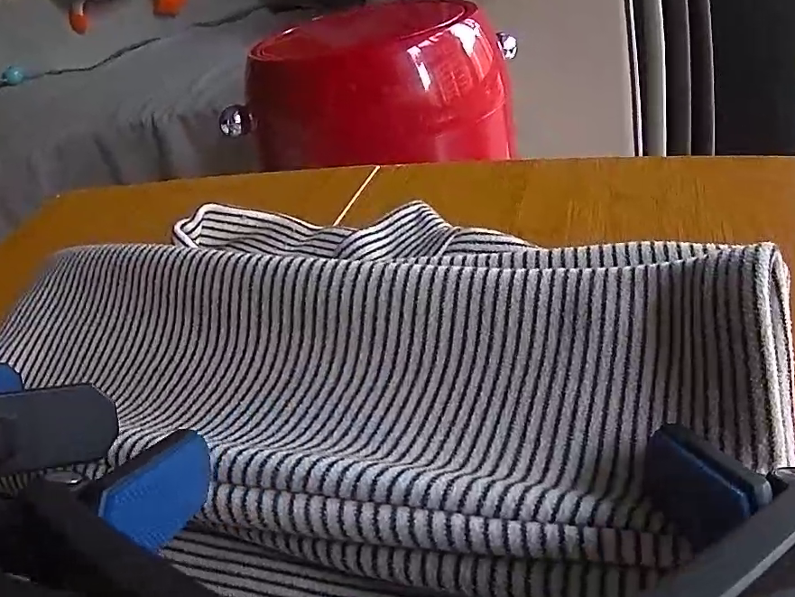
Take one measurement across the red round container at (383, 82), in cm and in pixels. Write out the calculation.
Real span: about 24.6 cm
Edges: (246, 89), (507, 77)
Span in pixels = sqrt((507 - 246)^2 + (89 - 77)^2) = 261 px
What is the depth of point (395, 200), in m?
0.35
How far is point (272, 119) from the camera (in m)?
0.60
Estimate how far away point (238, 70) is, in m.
1.03
